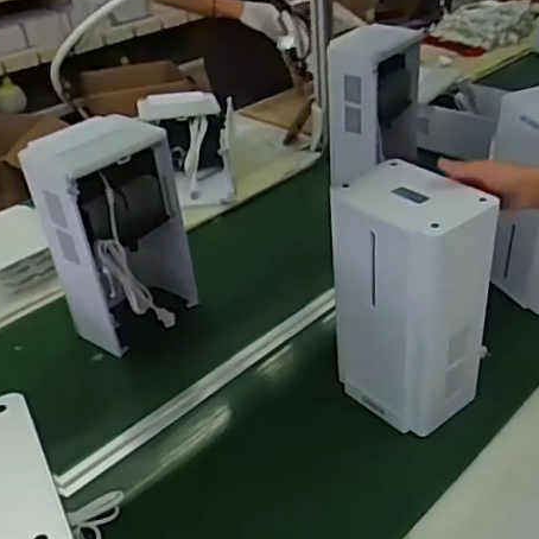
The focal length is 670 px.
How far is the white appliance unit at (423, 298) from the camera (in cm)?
97.0
